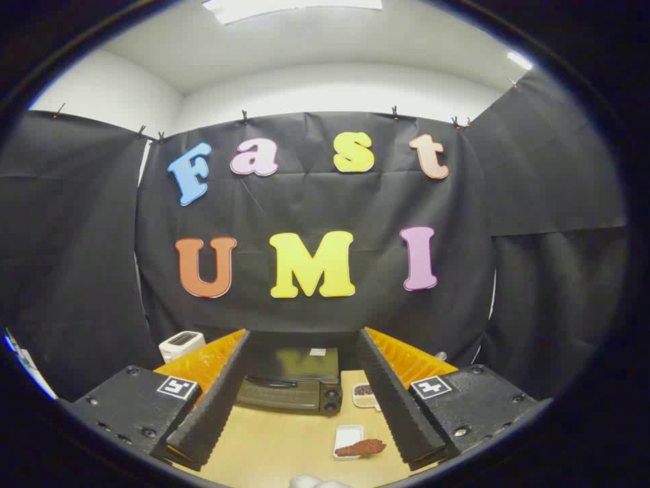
Prompt: Depth reading at the spot at x=212, y=113? A rough figure will do.
Response: About 98cm.

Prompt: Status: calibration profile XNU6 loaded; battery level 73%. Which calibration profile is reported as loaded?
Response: XNU6

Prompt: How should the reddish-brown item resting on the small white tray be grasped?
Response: It should be gripped gently around its middle and lifted straight up so that the tray is not disturbed.

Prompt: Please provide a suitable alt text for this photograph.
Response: A fisheye view shows a two-jawed gripper facing a table of kitchen items before a backdrop with colourful letters.

Prompt: What's the depth of the spot at x=161, y=192 in this frame? A rough figure will do.
Response: About 89cm.

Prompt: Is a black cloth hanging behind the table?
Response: Yes, it is.

